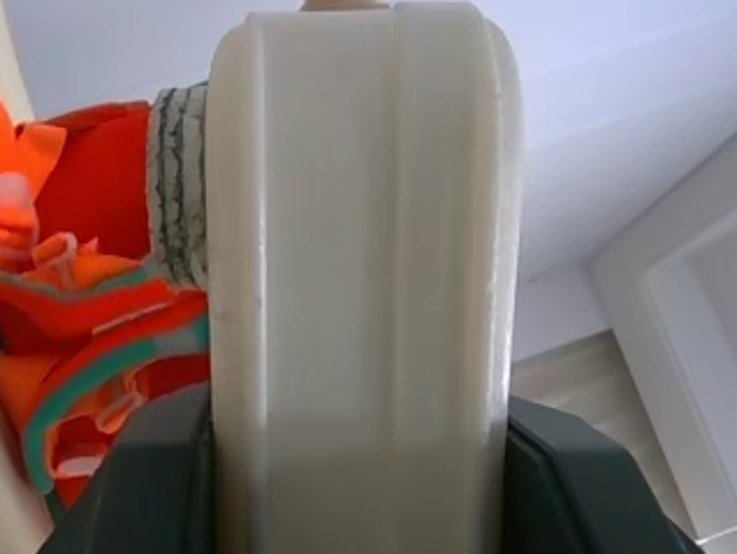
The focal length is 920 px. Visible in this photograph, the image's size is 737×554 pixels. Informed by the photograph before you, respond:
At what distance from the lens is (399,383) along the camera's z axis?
0.079 meters

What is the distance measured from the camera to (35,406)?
11.98 inches

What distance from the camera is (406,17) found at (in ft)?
0.270

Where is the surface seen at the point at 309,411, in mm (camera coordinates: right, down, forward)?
(-5, 12, 78)

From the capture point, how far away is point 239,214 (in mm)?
79

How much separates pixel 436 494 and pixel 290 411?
0.015m

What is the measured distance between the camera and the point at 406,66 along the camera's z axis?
0.082 meters

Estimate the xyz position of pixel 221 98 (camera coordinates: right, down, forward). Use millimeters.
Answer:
(-13, -16, 81)

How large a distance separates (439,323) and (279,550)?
0.96 inches

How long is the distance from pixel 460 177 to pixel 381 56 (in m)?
0.013

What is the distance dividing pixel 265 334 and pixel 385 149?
0.019 m

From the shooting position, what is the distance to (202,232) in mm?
86

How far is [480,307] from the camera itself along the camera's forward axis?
79 millimetres

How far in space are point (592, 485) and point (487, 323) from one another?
0.016 meters

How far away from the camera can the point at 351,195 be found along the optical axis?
0.080 meters

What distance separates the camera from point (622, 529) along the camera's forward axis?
6.8cm

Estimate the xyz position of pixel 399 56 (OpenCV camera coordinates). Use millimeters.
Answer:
(3, -19, 82)
